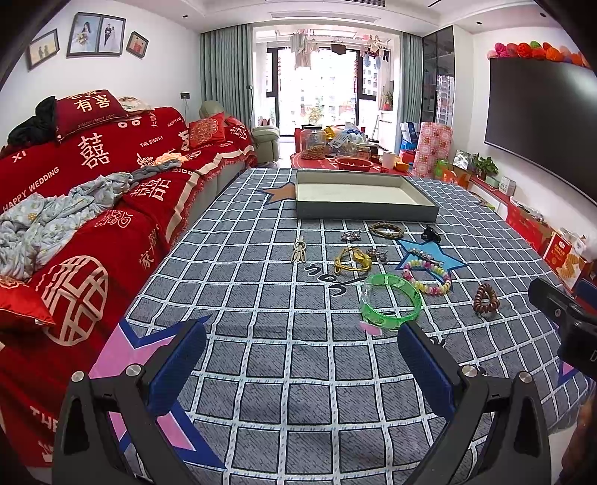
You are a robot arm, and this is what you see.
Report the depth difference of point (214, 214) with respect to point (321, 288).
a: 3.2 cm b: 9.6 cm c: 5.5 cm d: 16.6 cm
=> d
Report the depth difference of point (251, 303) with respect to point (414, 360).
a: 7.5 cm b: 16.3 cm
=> b
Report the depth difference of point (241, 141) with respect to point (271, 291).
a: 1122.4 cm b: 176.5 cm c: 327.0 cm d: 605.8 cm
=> b
